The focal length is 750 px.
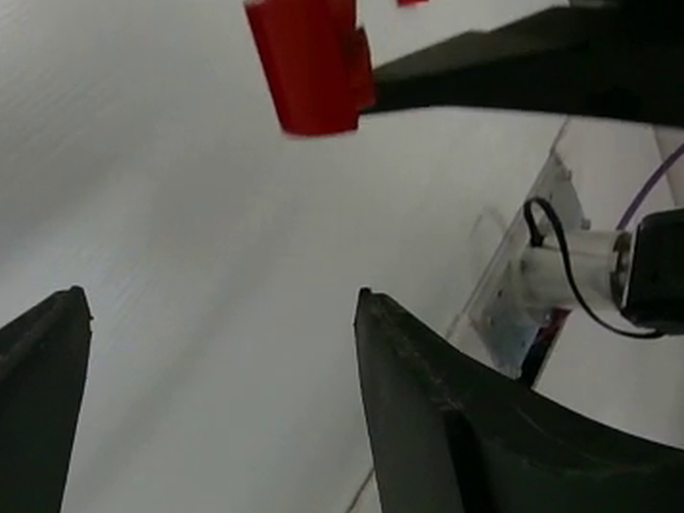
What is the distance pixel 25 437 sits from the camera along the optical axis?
105mm

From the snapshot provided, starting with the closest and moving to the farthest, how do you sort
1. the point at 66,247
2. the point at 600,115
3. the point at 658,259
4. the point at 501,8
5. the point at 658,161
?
the point at 600,115 < the point at 66,247 < the point at 658,259 < the point at 501,8 < the point at 658,161

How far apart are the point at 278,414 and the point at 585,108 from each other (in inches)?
12.52

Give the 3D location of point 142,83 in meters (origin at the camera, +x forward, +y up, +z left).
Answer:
(0.365, 0.087, 0.100)

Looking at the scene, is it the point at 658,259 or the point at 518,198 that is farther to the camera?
the point at 518,198

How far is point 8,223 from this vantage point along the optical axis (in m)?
0.31

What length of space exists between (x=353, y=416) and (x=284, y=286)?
0.11m

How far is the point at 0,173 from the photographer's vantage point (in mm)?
310

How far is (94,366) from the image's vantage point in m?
0.35

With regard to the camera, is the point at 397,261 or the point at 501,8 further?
the point at 501,8

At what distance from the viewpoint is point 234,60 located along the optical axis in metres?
0.41

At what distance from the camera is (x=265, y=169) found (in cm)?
43.2

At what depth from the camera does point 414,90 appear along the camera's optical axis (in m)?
0.18

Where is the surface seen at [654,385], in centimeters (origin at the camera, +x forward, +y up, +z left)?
(91.1, -14.6, -35.4)

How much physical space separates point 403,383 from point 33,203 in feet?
0.88

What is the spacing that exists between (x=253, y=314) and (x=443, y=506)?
1.148 ft

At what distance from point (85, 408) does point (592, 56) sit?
278 mm

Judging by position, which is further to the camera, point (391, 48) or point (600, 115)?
point (391, 48)

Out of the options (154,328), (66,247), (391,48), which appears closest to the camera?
(66,247)

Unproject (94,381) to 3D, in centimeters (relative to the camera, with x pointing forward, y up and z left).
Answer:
(35.0, -6.0, 11.8)

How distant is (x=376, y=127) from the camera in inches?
20.16

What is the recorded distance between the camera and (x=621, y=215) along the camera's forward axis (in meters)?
0.79

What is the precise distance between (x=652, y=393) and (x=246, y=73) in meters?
0.68
